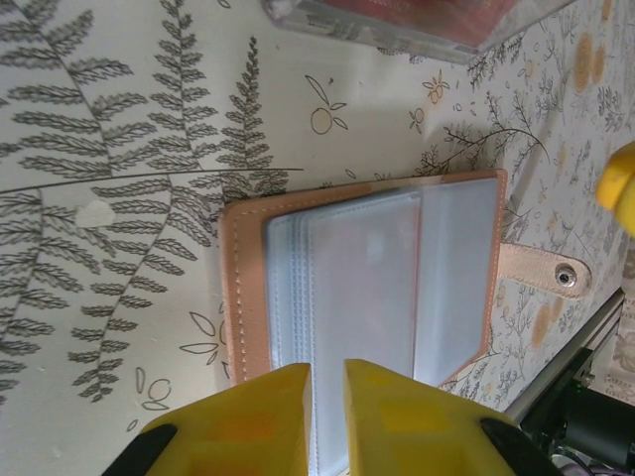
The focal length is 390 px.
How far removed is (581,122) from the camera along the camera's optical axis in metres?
0.30

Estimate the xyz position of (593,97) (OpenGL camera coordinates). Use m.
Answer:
(0.218, 0.113, -0.306)

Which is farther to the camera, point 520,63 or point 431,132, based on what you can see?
point 520,63

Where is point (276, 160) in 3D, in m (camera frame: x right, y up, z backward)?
(-0.013, 0.022, -0.110)

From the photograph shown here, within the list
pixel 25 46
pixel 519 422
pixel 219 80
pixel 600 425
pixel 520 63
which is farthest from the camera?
pixel 600 425

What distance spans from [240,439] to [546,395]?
0.39 meters

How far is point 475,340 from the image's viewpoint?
8.10 inches

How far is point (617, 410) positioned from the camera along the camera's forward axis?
0.36 meters

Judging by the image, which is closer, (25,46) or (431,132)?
(25,46)

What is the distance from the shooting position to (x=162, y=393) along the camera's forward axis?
99 mm

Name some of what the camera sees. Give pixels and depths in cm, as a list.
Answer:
- open tan leather card holder (243, 297): 10.3 cm

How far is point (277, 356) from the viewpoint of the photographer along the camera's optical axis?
4.39 inches

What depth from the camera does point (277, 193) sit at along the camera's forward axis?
0.367 feet

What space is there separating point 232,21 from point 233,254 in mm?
57

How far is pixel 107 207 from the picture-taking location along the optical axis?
82 mm

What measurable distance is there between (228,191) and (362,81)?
0.199ft

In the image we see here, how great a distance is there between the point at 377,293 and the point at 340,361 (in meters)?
0.03

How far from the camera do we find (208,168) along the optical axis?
0.10 m
